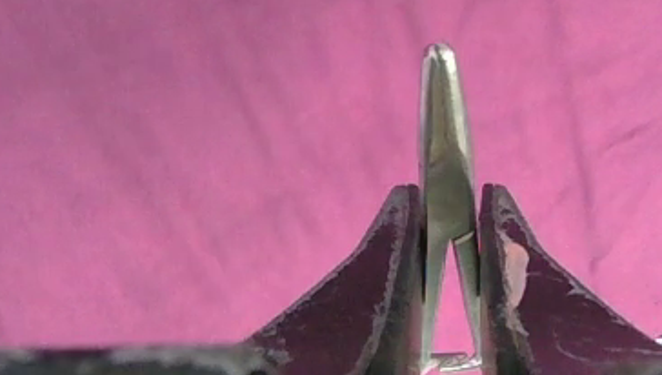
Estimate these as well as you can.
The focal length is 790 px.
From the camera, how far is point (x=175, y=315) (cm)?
About 23.2 cm.
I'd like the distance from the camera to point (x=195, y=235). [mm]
About 218 mm.
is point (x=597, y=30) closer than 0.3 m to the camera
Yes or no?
Yes.
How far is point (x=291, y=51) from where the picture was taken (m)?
About 0.194 m.
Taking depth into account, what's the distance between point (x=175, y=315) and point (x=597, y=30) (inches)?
About 5.6 in.
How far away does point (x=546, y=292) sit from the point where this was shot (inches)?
About 3.6 in.
